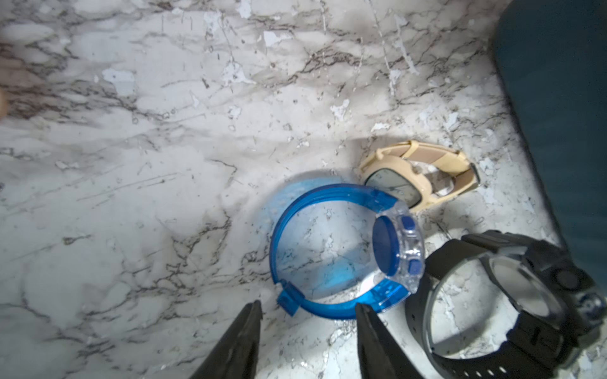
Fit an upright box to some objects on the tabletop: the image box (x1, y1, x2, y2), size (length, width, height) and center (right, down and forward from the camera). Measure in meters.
beige watch: [359, 140, 479, 212]; [0.072, 0.036, 0.032]; [0.070, -0.009, 0.124] m

